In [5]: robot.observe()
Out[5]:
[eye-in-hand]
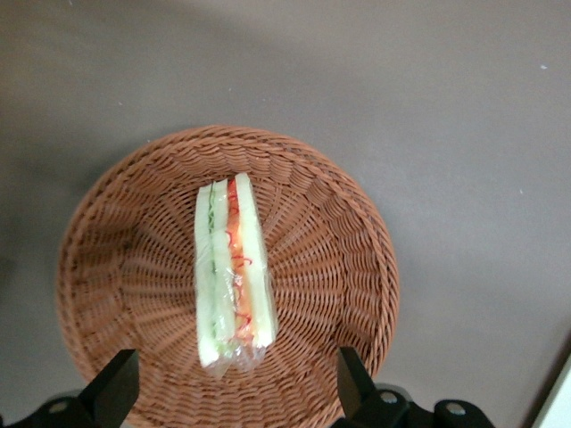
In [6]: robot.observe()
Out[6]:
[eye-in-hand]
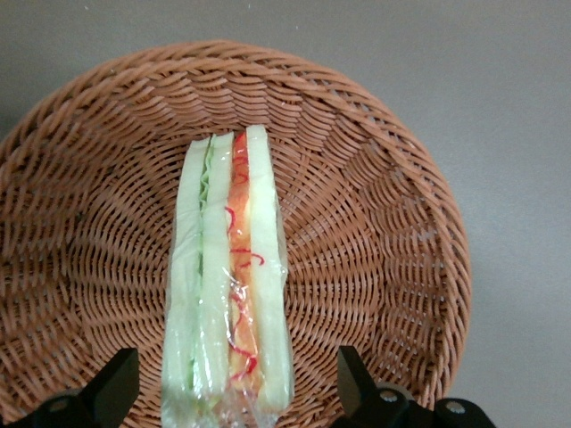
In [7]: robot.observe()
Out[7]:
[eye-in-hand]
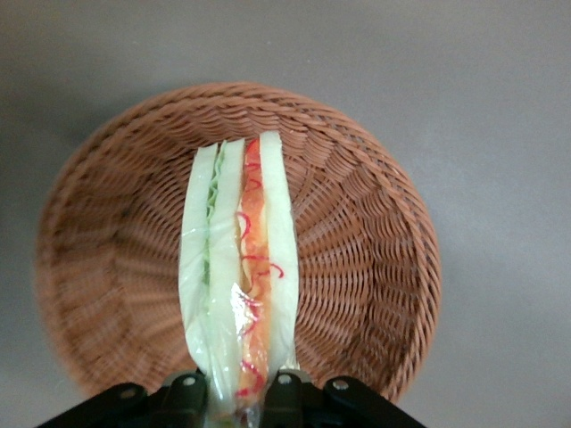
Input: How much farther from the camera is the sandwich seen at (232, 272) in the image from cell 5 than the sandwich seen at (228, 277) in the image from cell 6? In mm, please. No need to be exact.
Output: 98 mm
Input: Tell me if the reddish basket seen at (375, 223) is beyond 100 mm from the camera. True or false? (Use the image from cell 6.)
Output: true
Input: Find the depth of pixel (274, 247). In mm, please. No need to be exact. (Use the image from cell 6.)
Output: 152 mm
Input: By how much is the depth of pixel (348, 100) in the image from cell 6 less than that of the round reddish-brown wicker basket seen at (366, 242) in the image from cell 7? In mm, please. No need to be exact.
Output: 98 mm
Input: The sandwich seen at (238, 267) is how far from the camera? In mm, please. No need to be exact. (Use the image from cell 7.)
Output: 126 mm
